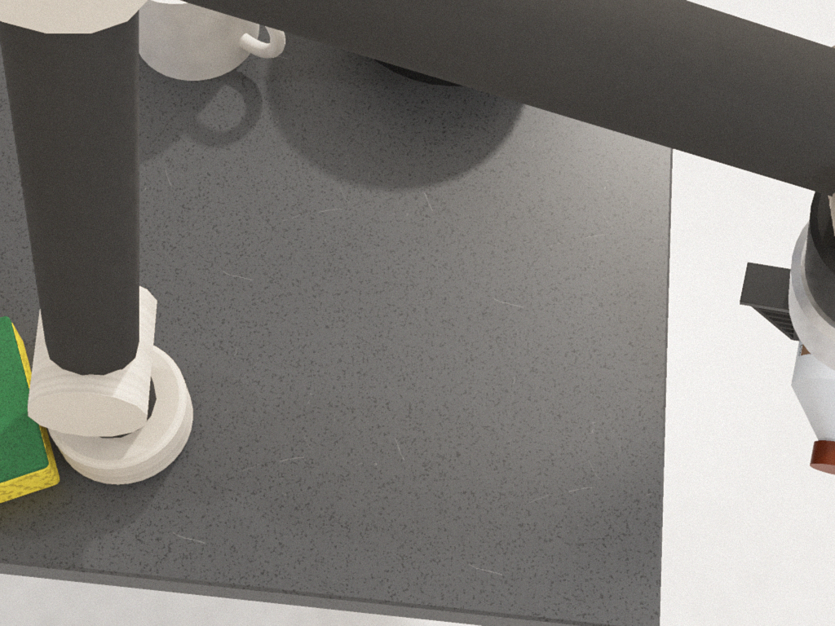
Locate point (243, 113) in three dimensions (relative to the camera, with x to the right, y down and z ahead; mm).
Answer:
(-120, -138, 944)

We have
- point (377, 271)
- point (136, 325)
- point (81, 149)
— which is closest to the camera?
point (81, 149)

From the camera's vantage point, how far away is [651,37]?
44.2 centimetres

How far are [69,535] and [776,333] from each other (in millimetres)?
1181

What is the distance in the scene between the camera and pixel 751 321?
1.782 meters

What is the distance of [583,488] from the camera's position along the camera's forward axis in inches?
32.57

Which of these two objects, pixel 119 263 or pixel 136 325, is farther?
pixel 136 325

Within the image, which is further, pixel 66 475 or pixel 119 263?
pixel 66 475

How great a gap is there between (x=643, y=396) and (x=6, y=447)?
0.387 meters

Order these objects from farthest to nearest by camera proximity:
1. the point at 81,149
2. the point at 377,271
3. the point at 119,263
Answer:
the point at 377,271 > the point at 119,263 > the point at 81,149

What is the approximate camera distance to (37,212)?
578 mm

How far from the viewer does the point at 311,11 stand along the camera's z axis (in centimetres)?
43.1

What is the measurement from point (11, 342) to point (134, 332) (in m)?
0.155

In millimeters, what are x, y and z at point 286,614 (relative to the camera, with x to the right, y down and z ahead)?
(-154, 354, 1606)

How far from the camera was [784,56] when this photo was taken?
45.3 centimetres

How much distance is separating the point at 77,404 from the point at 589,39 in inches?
15.64

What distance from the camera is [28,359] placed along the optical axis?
86.0 cm

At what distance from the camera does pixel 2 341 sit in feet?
2.711

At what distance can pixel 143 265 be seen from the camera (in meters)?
0.891

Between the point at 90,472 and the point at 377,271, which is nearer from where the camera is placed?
the point at 90,472

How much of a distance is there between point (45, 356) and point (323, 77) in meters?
0.326

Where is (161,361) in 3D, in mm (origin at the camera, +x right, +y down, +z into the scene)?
(-154, 29, 823)

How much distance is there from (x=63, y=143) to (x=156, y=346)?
35.7cm
